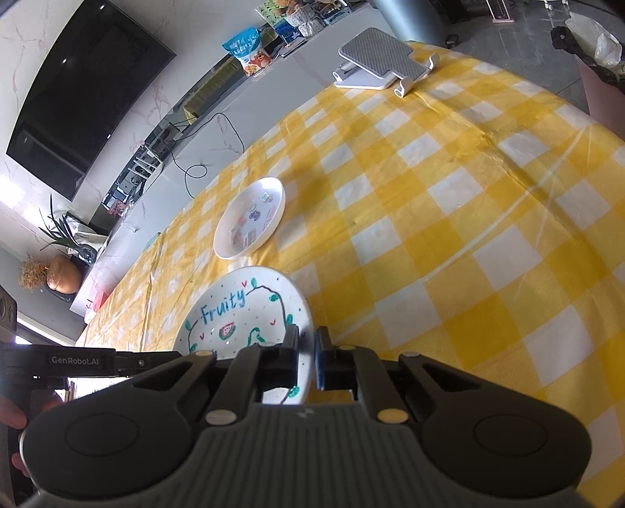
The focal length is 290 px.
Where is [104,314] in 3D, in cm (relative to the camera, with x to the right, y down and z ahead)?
(-46.7, 11.7, 54.4)

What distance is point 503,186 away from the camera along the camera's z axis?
142mm

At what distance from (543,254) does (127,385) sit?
6.96 inches

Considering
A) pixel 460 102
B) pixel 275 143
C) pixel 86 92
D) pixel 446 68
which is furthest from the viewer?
pixel 86 92

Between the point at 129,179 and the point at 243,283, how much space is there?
1.82 meters

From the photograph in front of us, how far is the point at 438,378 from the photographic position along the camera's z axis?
0.07m

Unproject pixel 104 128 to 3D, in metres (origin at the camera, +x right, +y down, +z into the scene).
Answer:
(-1.137, -0.750, 1.209)

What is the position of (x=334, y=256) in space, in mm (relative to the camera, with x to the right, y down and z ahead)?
(18, -5, 203)

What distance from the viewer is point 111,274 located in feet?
5.78

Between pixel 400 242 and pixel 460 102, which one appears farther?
pixel 460 102

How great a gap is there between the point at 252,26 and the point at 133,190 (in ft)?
4.02

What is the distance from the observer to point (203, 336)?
191mm

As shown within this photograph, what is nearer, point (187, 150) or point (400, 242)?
point (400, 242)

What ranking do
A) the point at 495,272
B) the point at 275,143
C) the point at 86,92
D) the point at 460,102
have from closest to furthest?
1. the point at 495,272
2. the point at 460,102
3. the point at 275,143
4. the point at 86,92

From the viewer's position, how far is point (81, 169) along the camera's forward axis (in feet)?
4.35

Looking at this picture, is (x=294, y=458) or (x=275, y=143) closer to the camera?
(x=294, y=458)

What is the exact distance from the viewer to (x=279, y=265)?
23.3 cm

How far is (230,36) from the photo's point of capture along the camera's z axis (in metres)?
1.11

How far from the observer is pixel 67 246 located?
1593 mm

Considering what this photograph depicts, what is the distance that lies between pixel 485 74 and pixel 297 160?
216 mm

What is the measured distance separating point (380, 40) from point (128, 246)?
1.86 metres

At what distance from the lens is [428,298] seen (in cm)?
14.6

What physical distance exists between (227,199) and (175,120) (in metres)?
1.44
